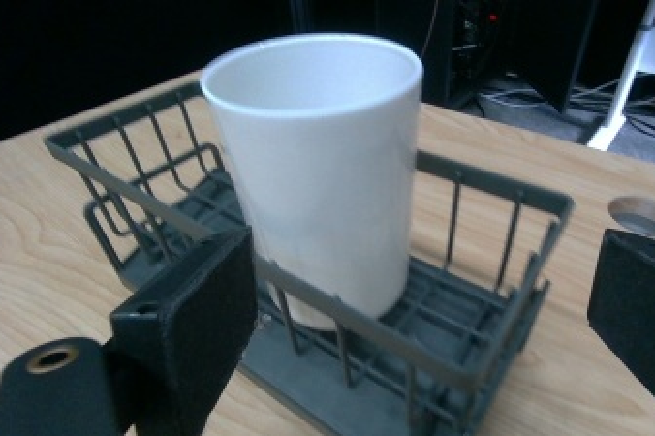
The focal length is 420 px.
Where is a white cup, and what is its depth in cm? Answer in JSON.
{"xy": [311, 93], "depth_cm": 17.5}
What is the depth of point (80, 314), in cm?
25.1
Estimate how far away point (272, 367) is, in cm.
20.4
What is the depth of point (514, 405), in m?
0.203
